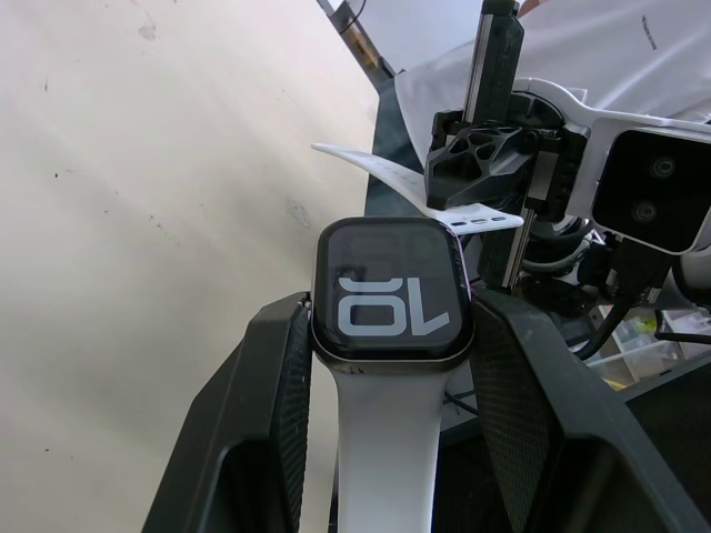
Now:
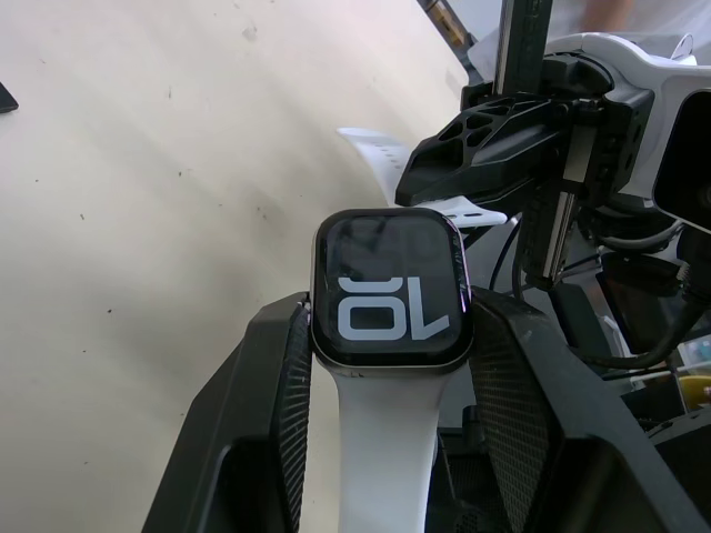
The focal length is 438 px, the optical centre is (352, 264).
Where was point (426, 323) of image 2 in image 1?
[426, 320]
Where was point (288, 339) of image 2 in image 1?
on the gripper
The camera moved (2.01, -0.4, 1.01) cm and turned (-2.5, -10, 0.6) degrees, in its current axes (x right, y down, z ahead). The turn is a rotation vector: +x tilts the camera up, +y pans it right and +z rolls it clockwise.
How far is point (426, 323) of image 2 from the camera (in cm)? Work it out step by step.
In image 1: (426, 320)
Lens distortion: small
Corrected for the turn = (426, 320) rotated by (2.5, 10, -0.6) degrees = (508, 302)
Parallax in x = 508 - 426 = 82 px
Pixels from centre = 508 - 352 = 156 px
Depth = (focal length · move right - pixels from centre · move ahead) / parallax = (438 · 2.01 - 156 · 1.01) / 82 = (880.38 - 157.56) / 82 = 722.82 / 82 = 8.8 cm
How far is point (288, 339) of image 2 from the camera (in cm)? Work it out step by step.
In image 1: it moves with the camera, so can't triangulate
Estimated depth ≈ 7.7 cm
